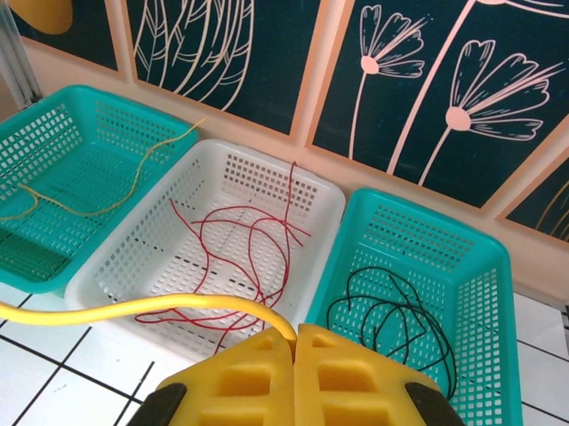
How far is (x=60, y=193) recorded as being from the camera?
59.2cm

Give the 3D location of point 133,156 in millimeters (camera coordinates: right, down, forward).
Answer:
(-286, -114, 666)

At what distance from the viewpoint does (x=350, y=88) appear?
526mm

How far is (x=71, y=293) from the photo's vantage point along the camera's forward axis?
0.388 m

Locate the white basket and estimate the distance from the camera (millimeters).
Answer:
(259, 174), 599 millimeters

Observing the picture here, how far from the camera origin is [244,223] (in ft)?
2.040

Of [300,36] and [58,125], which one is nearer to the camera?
[300,36]

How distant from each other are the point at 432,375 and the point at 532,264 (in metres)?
0.306

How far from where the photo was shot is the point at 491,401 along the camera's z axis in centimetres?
43.1

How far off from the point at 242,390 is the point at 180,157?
1.728 ft

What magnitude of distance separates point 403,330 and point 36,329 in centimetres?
51.9

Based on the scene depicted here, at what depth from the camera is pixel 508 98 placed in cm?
46.1

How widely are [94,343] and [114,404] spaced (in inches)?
3.31

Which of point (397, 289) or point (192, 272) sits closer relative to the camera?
point (192, 272)

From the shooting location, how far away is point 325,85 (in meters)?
0.536

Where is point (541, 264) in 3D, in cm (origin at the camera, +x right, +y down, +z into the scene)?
(46.6, 8.7, 62.8)

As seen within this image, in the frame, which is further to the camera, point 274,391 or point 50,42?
point 50,42

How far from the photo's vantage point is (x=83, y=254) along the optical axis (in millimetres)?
423
